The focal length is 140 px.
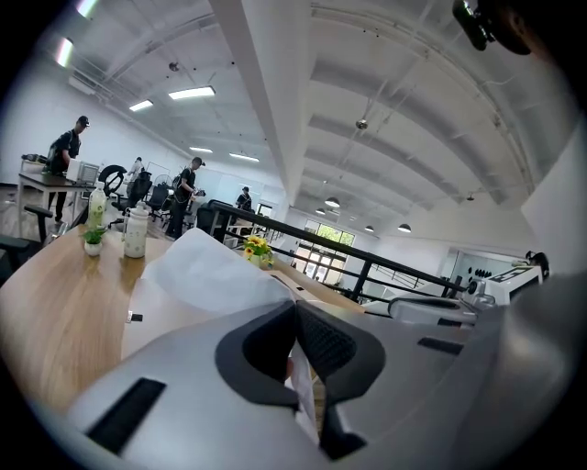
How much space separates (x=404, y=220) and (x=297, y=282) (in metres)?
6.877

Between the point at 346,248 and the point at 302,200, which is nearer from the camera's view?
the point at 346,248

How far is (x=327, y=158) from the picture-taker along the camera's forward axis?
428.2 centimetres

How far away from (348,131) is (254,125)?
2560 mm

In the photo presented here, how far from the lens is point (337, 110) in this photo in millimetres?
2355

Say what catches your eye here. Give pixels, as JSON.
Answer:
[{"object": "paper", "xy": [212, 267]}]

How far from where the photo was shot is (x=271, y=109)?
1.201 m

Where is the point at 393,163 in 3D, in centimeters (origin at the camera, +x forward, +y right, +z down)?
(328.6, 285.5, -210.8)

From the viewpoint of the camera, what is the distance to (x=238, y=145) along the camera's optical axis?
4.466 meters

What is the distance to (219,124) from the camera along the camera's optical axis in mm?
3319

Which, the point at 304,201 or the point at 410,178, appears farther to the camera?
the point at 304,201

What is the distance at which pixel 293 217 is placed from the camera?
5973mm

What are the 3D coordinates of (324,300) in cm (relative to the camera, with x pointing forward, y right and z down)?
(59.6, 13.4, 29.7)

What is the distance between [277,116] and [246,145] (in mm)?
3757

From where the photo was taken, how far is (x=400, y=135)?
2.295m

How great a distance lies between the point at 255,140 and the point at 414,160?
15.891 ft

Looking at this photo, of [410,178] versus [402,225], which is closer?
[410,178]

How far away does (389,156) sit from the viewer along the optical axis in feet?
9.515
